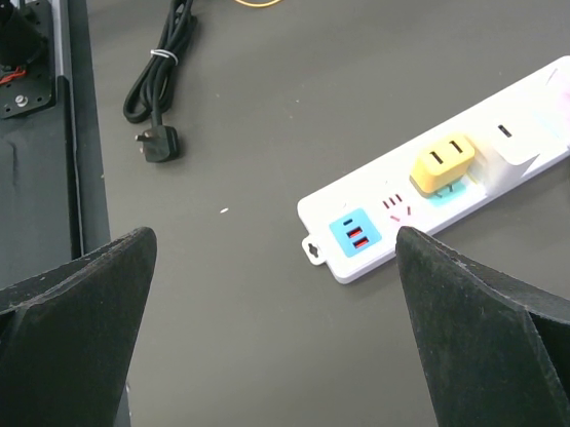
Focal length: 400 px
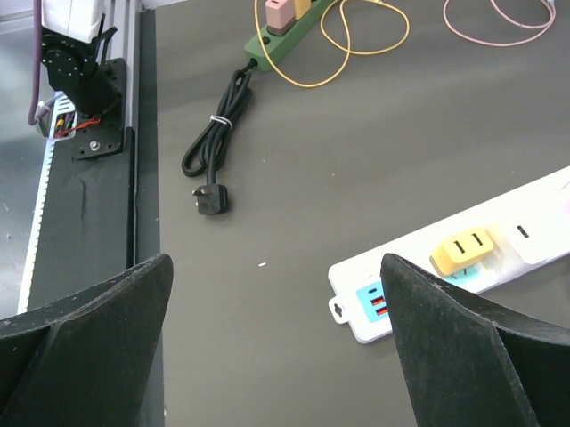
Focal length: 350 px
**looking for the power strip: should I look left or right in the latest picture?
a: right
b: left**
a

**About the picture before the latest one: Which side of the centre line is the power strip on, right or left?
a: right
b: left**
a

